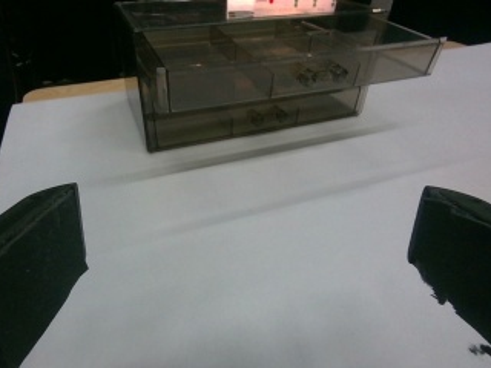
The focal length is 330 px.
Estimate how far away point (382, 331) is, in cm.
17.7
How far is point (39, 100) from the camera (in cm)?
43.8
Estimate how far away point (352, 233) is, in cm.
23.2
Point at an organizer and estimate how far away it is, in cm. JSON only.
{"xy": [240, 77], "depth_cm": 22.0}
